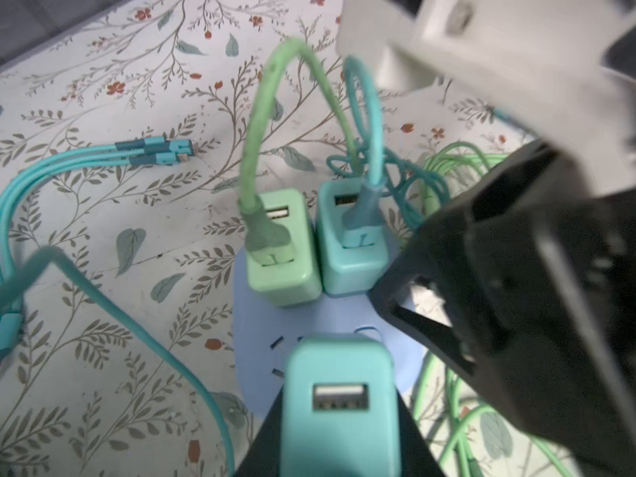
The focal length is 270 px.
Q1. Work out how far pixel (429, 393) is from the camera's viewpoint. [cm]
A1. 15.5 cm

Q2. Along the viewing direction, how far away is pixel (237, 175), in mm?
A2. 211 mm

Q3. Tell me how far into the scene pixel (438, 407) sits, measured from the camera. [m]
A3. 0.153 m

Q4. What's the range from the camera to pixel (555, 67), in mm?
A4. 59 mm

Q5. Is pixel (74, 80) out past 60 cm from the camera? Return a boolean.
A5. false

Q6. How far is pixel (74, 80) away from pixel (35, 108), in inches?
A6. 1.5 in

